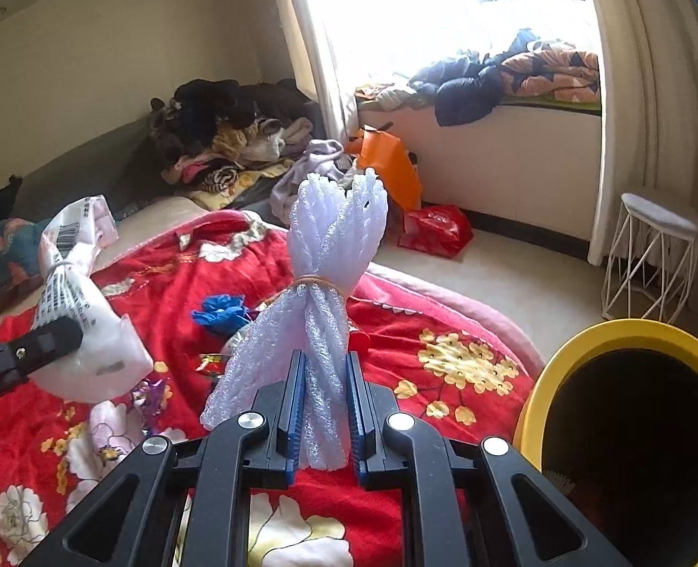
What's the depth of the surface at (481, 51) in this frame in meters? Along the camera's viewing axis, the surface at (481, 51) is 1.1 metres out.
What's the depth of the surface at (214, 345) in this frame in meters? Along the camera's viewing axis, the surface at (214, 345) is 0.3 metres out.
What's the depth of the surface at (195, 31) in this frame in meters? Along the camera's viewing axis, the surface at (195, 31) is 1.7 metres out.
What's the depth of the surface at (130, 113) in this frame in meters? Along the camera's viewing axis, the surface at (130, 113) is 1.6 metres out.
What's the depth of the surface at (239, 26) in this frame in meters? Along the camera's viewing axis, the surface at (239, 26) is 1.9 metres out.
